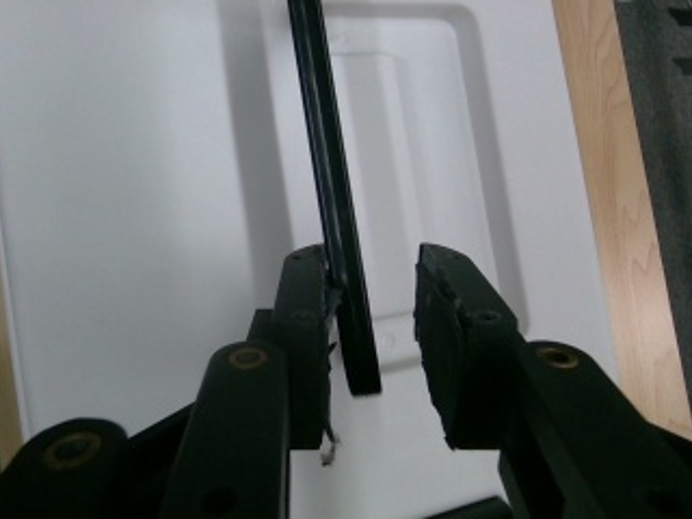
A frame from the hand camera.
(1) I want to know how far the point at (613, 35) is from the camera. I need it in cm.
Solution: Approximately 36.1 centimeters.
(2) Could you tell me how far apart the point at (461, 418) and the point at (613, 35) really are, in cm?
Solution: Approximately 39.2 centimeters.
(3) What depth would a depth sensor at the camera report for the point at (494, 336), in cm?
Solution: Approximately 7.4 centimeters.
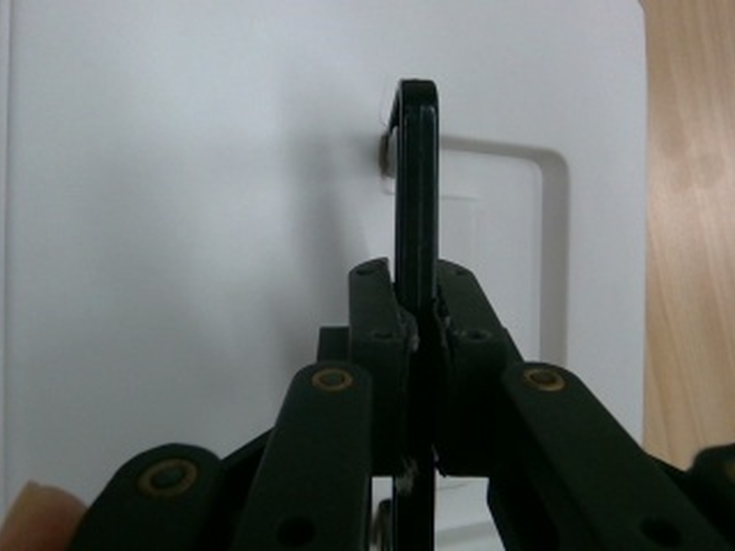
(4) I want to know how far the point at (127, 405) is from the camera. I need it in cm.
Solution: Approximately 16.3 centimeters.
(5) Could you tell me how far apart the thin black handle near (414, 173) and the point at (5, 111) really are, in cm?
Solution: Approximately 13.4 centimeters.
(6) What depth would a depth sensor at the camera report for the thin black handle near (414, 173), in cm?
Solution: Approximately 9.1 centimeters.
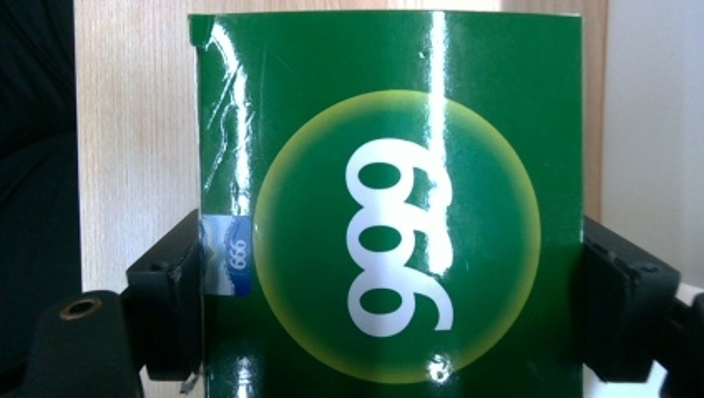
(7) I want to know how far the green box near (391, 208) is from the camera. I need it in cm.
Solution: Approximately 7.1 centimeters.
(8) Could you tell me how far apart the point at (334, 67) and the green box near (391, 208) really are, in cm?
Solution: Approximately 2.9 centimeters.
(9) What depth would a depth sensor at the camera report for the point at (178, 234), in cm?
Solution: Approximately 7.6 centimeters.
